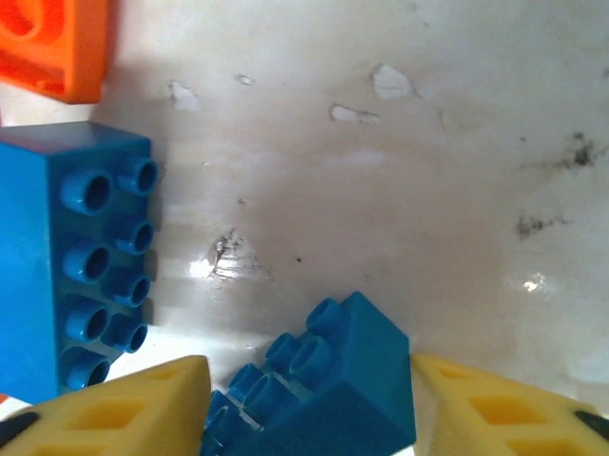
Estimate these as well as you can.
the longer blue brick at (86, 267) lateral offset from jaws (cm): 4.7 left
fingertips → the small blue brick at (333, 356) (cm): 1.8
